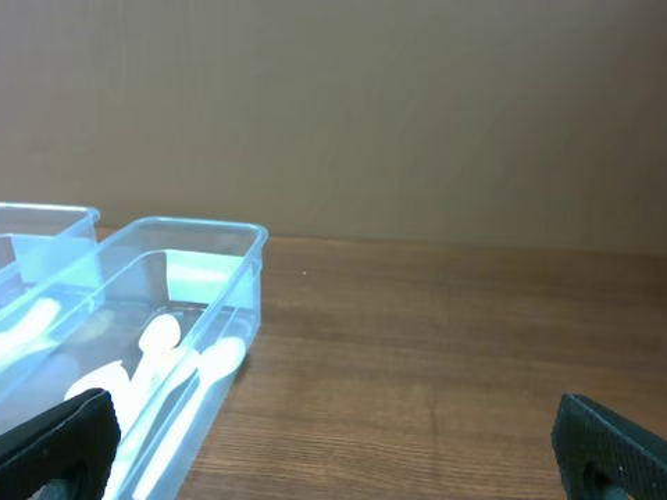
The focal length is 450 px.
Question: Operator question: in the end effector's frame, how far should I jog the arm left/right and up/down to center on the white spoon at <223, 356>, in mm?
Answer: left by 96 millimetres; down by 170 millimetres

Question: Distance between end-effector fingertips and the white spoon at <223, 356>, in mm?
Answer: 307 millimetres

